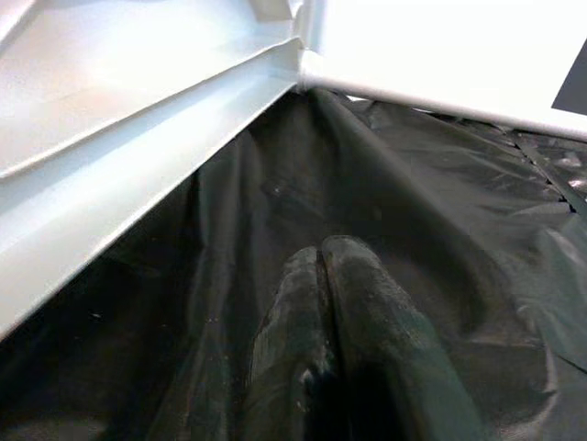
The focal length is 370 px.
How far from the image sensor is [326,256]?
0.08 meters

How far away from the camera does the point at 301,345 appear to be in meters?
0.06

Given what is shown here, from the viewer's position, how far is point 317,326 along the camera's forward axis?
0.06 meters

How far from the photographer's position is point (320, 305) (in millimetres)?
68

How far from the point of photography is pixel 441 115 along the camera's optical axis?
0.48 metres

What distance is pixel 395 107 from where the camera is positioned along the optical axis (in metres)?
0.48

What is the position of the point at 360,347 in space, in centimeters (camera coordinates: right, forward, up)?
(1.1, 5.9, -2.1)

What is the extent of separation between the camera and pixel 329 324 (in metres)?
0.07

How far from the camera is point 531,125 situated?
1.536ft

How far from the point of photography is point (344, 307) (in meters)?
0.07
